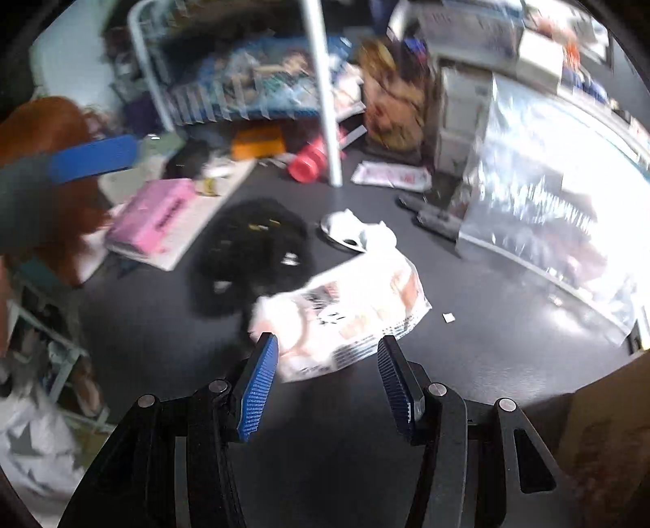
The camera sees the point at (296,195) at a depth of 25.5 centimeters.
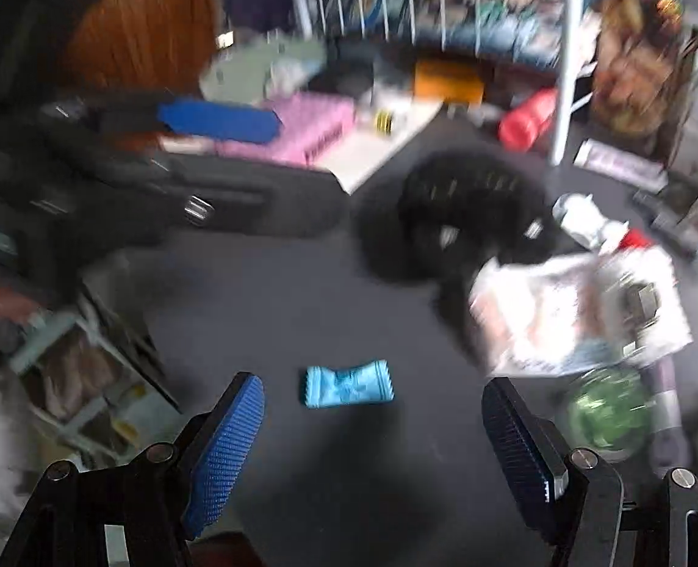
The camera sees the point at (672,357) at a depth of 14.4 centimeters.
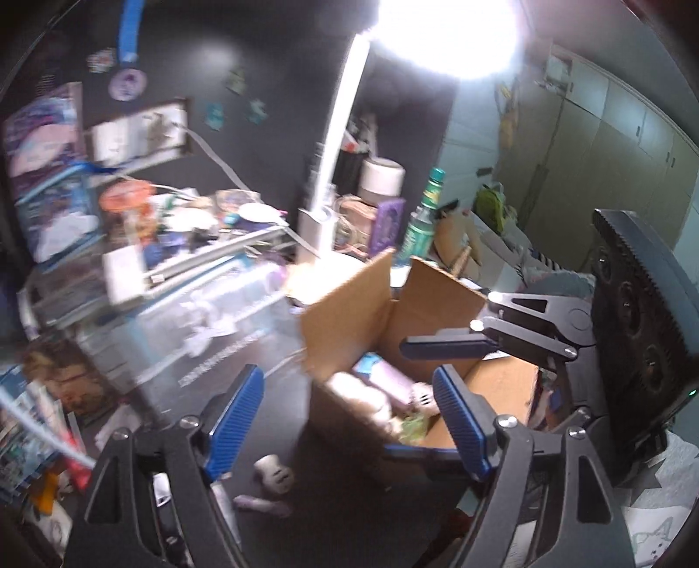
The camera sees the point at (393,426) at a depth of 30.5 centimeters.
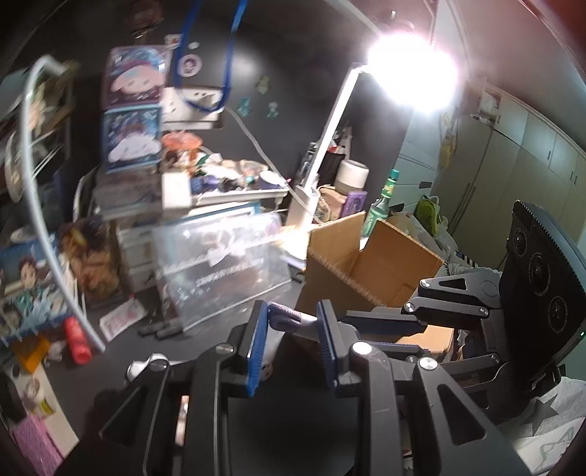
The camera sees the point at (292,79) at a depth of 46.1 centimeters.
